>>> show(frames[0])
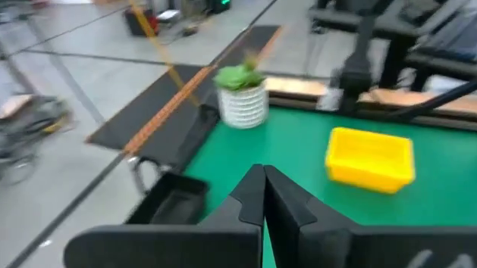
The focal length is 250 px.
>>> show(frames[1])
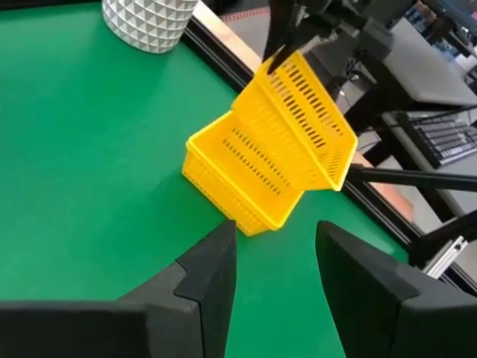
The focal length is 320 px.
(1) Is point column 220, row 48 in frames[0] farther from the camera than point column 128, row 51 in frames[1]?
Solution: yes
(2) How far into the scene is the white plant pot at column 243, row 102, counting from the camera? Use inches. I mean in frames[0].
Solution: about 25.7 inches
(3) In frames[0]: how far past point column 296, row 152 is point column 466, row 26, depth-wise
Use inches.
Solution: about 9.7 inches
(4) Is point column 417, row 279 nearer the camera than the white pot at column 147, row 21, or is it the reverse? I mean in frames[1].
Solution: point column 417, row 279
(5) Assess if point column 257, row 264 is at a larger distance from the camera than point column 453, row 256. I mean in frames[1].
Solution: no
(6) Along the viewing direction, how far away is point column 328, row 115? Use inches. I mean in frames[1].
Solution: about 16.0 inches
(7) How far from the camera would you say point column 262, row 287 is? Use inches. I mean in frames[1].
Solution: about 16.0 inches
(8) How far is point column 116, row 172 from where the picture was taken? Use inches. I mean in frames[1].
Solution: about 15.3 inches
